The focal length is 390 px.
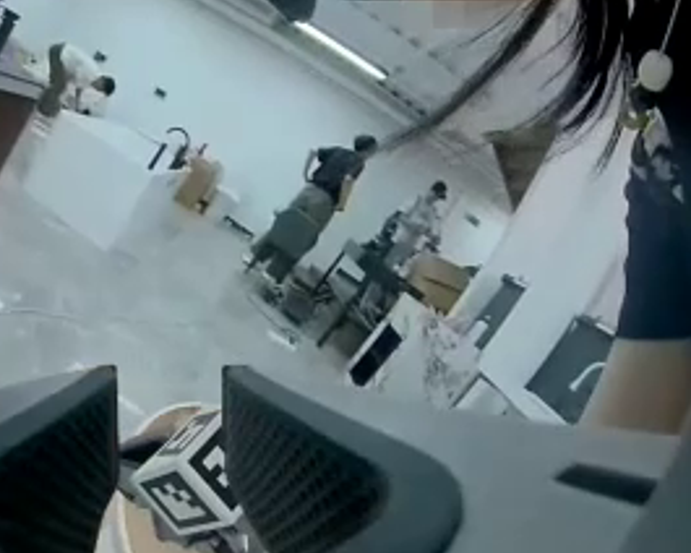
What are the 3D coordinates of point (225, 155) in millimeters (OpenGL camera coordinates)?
(-1382, 1457, -4503)

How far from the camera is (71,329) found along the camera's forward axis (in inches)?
48.96

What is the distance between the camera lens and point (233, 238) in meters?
4.575

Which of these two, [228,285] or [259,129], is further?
[259,129]

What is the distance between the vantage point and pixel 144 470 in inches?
10.70

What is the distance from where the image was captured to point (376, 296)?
362.4cm

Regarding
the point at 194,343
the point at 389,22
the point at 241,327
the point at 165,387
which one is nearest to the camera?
the point at 165,387

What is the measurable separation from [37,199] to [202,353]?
1.320m

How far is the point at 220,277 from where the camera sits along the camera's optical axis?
303.7cm

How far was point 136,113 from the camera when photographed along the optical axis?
160.70 inches

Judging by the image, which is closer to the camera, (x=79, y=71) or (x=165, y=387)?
(x=165, y=387)

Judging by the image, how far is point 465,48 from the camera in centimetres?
334.9

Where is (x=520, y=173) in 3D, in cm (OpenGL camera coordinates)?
(187.0, 98.0, -429.9)

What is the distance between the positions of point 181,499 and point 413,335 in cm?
217.4

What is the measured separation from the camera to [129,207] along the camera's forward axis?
1.897m

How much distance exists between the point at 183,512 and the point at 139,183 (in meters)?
1.987

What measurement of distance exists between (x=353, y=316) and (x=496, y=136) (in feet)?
8.307

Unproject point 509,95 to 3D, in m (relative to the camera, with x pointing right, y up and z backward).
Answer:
(1.621, 1.555, -3.634)

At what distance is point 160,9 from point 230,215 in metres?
2.832

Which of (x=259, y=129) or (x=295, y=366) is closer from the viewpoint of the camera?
(x=295, y=366)

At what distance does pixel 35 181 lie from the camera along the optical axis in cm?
172.2

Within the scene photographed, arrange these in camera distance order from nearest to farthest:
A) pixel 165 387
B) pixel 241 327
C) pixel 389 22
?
pixel 165 387, pixel 241 327, pixel 389 22

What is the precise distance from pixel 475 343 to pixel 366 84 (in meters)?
3.393
